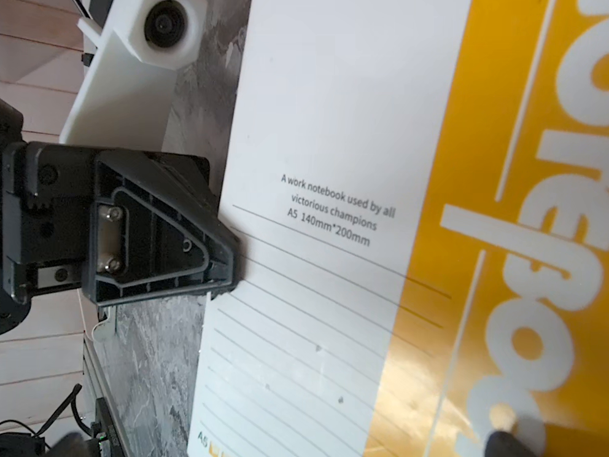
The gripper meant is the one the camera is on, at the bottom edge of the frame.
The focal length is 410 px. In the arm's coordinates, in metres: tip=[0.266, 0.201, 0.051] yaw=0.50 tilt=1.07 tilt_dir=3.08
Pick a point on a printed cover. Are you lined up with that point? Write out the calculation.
Printed cover: pixel (363, 114)
Where the gripper would land if it went straight down: (417, 414)
Gap right in the picture: about -0.015 m
Gap up in the picture: about 0.083 m
Picture right, in the arm's axes = (cos(yaw), sin(yaw)) = (cos(0.50), sin(0.50)) = (0.878, 0.479)
Picture up, in the arm's axes = (-sin(yaw), cos(yaw)) = (-0.479, 0.878)
Move = gap right * picture right + gap up * picture up = -0.015 * (0.878, 0.479) + 0.083 * (-0.479, 0.878) = (-0.053, 0.066) m
New position = tip + move = (0.266, 0.201) + (-0.053, 0.066) = (0.213, 0.267) m
Length of the move = sqrt((-0.053)^2 + 0.066^2) = 0.085 m
Lined up (within 0.02 m)? 0.085 >= 0.02, so no
